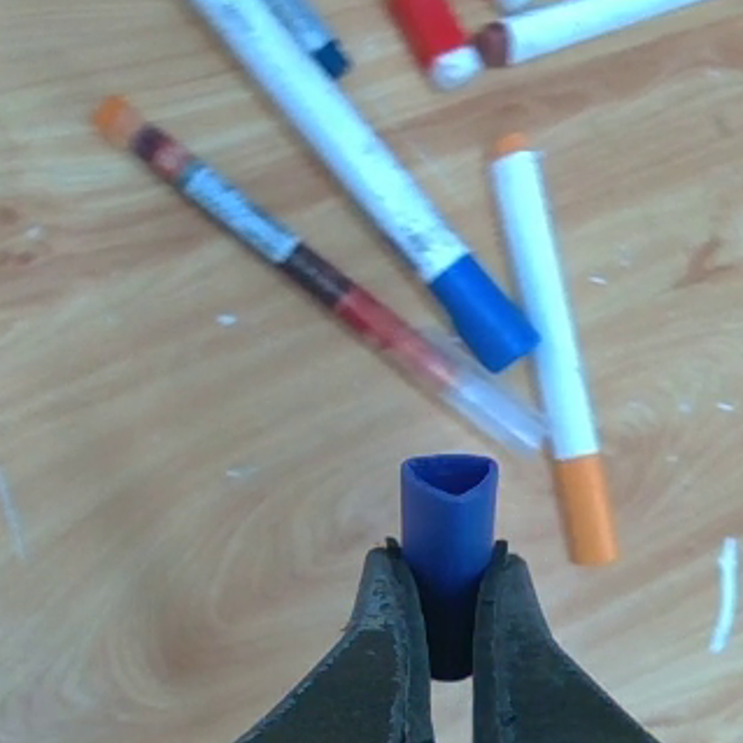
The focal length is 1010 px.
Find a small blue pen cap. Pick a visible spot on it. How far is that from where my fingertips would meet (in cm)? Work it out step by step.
Where the fingertips would meet: at (458, 577), depth ≈ 14.9 cm
Small blue pen cap: at (487, 320), depth ≈ 26.8 cm
Ahead = object depth - fingertip depth = 26.8 - 14.9 = 11.9 cm
Right of the fingertips ≈ 0.7 cm
Down from the fingertips ≈ -5.4 cm
Distance = √(ahead² + right² + down²) = √(11.9² + 0.7² + (-5.4)²) = 13.1 cm
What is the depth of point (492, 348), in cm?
27.0
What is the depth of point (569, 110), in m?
0.299
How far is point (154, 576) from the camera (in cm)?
24.7
